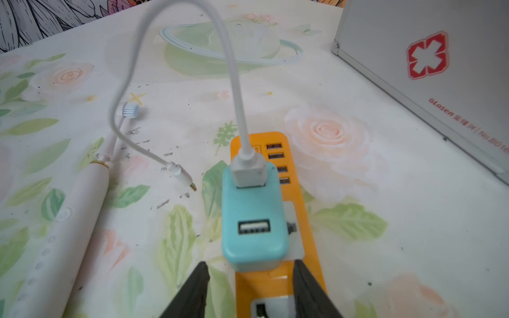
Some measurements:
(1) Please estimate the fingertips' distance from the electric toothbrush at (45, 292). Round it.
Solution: 5 in
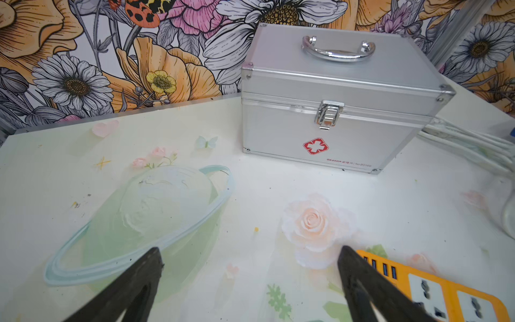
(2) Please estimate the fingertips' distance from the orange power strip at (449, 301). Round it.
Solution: 10 in
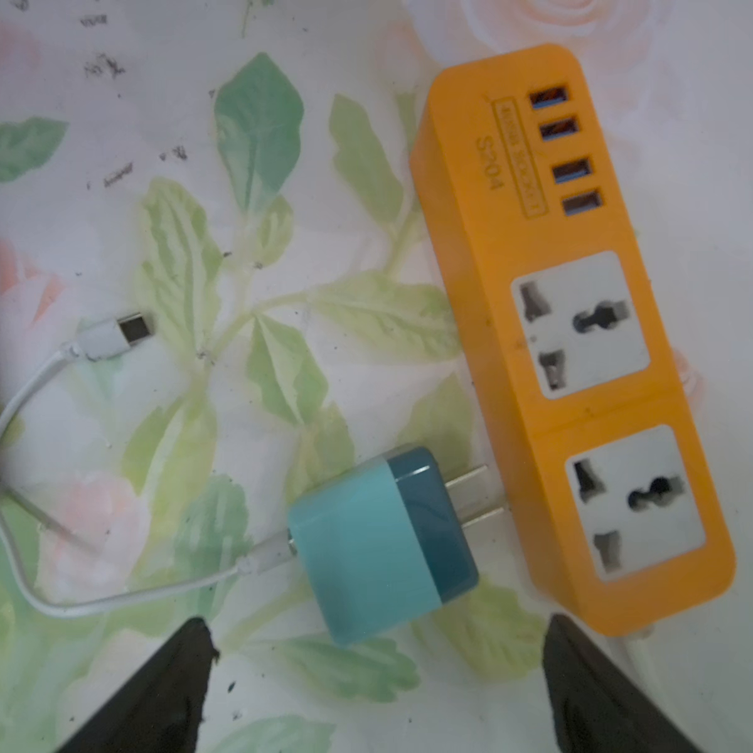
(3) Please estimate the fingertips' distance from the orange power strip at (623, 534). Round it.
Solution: 3 in
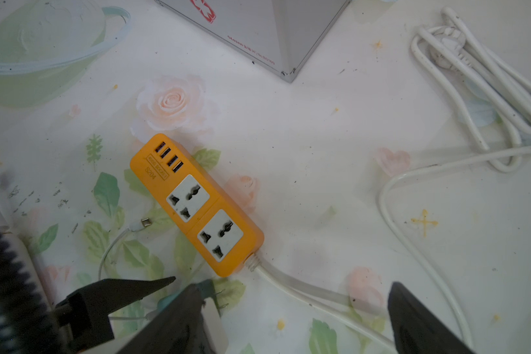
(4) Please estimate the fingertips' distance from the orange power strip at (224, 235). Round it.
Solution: 5 in
